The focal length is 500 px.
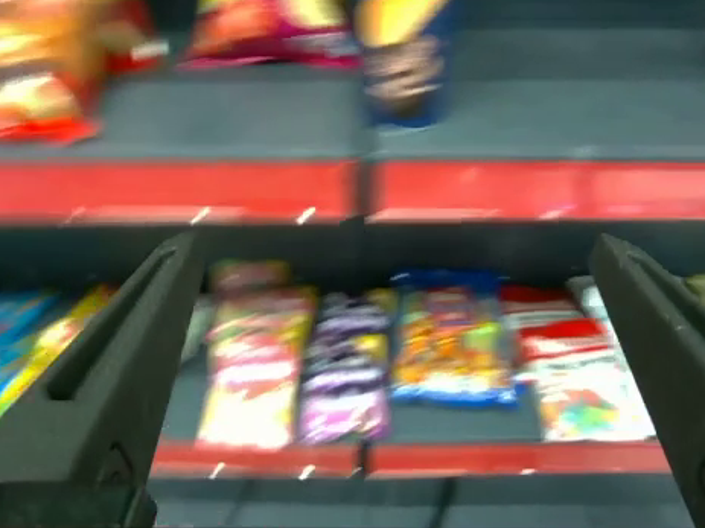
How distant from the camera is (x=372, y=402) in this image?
2.106 ft

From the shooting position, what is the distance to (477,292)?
0.757 meters

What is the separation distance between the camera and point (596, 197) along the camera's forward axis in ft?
1.123

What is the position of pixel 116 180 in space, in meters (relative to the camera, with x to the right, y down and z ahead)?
(-0.169, -0.060, 0.358)

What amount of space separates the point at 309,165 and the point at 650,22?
47.5cm

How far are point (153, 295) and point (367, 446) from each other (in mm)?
561

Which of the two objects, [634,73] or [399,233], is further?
[399,233]

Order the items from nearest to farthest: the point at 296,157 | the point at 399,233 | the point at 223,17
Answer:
the point at 296,157 → the point at 223,17 → the point at 399,233

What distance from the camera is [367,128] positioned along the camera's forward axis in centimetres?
38.1

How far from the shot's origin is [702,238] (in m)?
0.760

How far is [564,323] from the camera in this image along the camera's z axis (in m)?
0.703

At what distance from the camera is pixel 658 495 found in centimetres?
94.6

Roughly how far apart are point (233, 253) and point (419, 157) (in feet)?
1.692

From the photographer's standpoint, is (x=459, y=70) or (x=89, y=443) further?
(x=459, y=70)

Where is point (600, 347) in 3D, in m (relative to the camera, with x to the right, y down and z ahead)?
(0.339, 0.114, 0.660)

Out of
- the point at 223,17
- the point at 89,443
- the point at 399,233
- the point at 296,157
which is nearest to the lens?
the point at 89,443

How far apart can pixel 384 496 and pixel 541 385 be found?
0.443 m

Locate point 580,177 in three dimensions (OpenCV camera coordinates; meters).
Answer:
(0.159, -0.060, 0.338)

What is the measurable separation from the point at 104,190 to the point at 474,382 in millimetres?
487

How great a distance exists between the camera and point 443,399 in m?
0.634

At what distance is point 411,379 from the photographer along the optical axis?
64.5 cm

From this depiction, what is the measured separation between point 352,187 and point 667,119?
254mm
